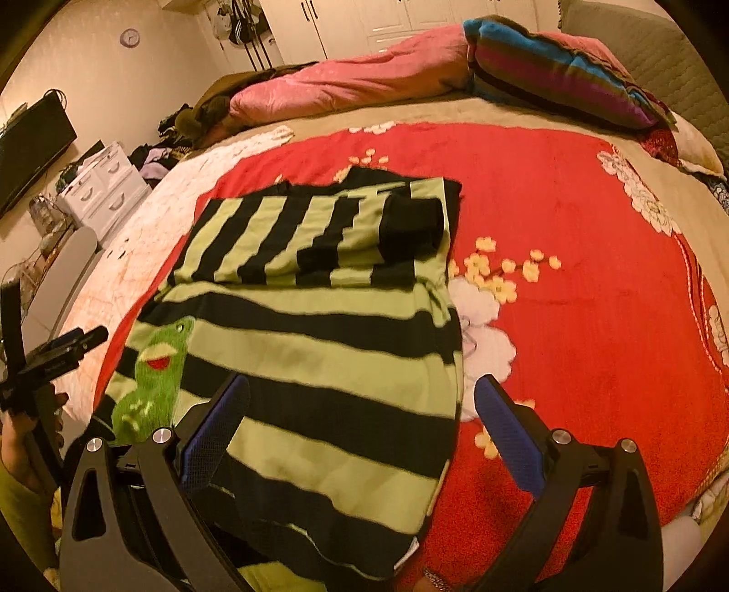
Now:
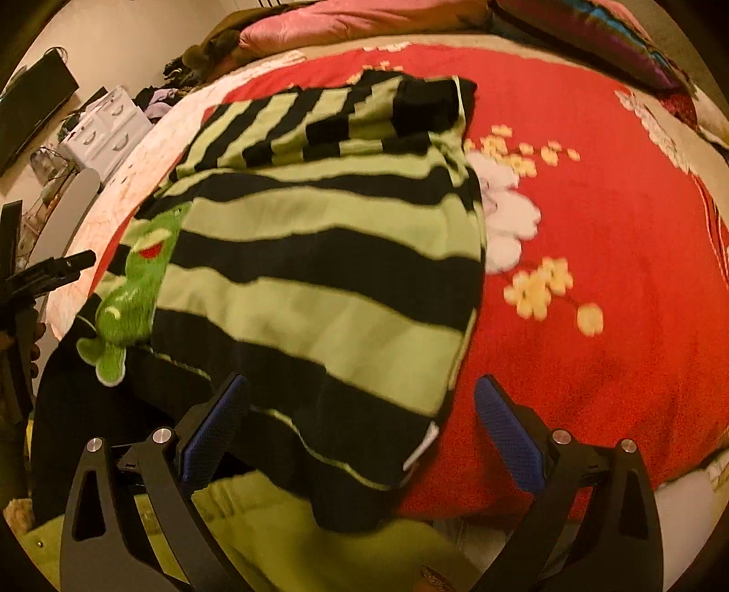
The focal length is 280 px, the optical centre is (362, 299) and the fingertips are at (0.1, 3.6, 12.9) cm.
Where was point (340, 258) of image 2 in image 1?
[338, 419]
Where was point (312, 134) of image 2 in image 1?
[303, 263]
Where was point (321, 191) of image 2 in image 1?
[316, 341]
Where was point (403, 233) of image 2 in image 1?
[390, 394]
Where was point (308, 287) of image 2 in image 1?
[312, 441]
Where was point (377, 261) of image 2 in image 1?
[368, 423]
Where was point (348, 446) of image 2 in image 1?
[353, 553]
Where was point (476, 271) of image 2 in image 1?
[451, 427]
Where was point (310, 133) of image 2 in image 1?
[301, 261]
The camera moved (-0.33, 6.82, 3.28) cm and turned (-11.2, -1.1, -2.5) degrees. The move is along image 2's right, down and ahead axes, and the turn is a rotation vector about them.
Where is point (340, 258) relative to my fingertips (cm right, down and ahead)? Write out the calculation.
Same point in image 1: (338, 419)
Lens distortion: too large to triangulate
Estimated depth ≈ 15.8 cm
Right of the camera = (x - centre x) · depth / focal length = (340 - 362) · 15.8 / 280 = -1.2 cm
Down from the camera = (y - centre y) · depth / focal length = (258 - 299) · 15.8 / 280 = -2.3 cm
From the fingertips = (right, down, depth) - fingertips = (-1.2, -2.3, 15.8) - (0.1, 3.6, 12.9) = (-1.3, -5.9, 2.9) cm
Between the fingers? no
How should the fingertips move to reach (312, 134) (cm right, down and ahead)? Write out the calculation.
Same point in image 1: (303, 263)
Lens distortion: too large to triangulate
Estimated depth ≈ 24.1 cm
Right of the camera ≈ -5.0 cm
Down from the camera ≈ -16.5 cm
From the fingertips = (right, down, depth) - fingertips = (-5.0, -16.5, 24.1) - (0.1, 3.6, 12.9) = (-5.1, -20.1, 11.2) cm
Between the fingers? no
